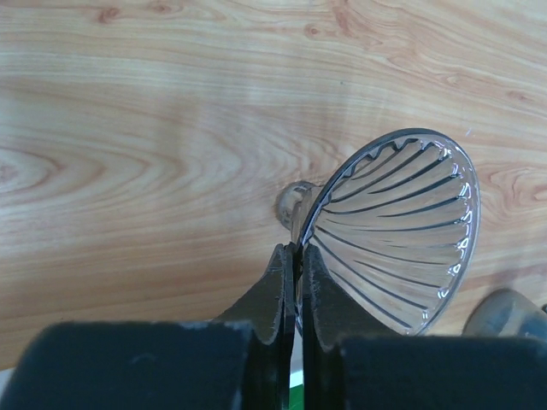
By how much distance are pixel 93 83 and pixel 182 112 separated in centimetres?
3.8

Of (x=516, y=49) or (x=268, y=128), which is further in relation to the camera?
(x=516, y=49)

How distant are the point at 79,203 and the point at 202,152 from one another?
6.1cm

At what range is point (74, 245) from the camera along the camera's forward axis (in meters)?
0.182

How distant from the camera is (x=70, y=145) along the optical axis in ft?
0.547

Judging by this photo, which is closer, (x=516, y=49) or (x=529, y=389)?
(x=529, y=389)

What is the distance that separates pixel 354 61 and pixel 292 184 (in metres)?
0.080

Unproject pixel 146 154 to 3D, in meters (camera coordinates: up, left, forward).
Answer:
(0.024, 0.060, 0.181)

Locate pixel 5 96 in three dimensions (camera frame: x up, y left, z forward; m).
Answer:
(0.042, 0.105, 0.152)

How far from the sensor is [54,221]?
0.573ft

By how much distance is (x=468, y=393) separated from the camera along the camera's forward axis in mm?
28

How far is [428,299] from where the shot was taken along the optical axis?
185 millimetres

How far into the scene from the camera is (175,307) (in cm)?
21.7

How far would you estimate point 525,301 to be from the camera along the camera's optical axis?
38.3cm

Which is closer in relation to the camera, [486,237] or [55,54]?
[55,54]

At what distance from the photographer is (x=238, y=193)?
0.209 meters

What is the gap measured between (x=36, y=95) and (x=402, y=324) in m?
0.194
